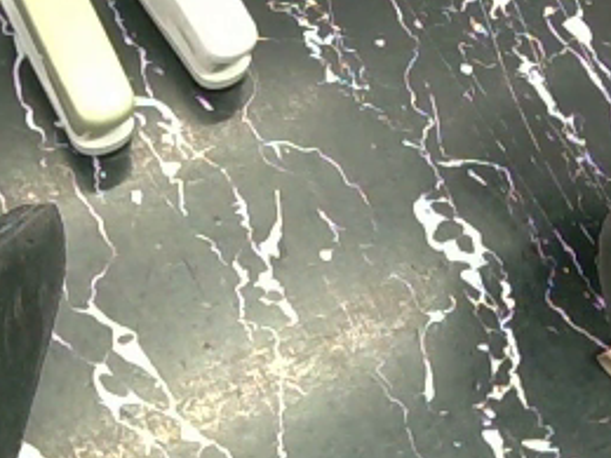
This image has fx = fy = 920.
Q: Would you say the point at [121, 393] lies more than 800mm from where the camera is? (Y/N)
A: N
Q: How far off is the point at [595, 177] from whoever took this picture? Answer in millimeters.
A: About 477mm from the camera.
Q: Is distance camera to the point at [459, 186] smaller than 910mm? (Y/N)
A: Y
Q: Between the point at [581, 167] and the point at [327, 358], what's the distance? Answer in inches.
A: I get 6.9in.
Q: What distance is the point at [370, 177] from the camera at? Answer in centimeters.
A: Depth: 45.1cm.
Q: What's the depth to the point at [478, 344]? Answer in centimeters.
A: About 42.8cm.
